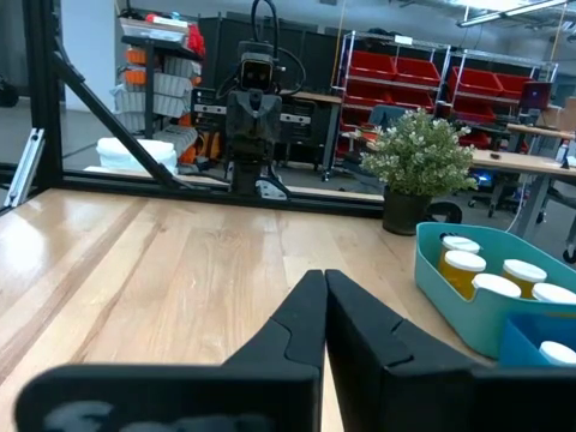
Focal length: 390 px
Tell me the distance between the camera and the spot at pixel (433, 347). (Unit: metres) Use a full sentence.
=> The distance between the lens and the spot at pixel (433, 347) is 0.06 m.
Please tell me the depth of the spot at pixel (81, 139) as seen from the camera. (Unit: metres) Use a full sentence.
=> The camera sees the spot at pixel (81, 139) at a depth of 4.32 m.
Between the spot at pixel (261, 75) and the spot at pixel (393, 297), which is further from where the shot was taken? Use a full sentence.
=> Comparing how far the spot at pixel (393, 297) and the spot at pixel (261, 75) are from the camera, the farther is the spot at pixel (261, 75).
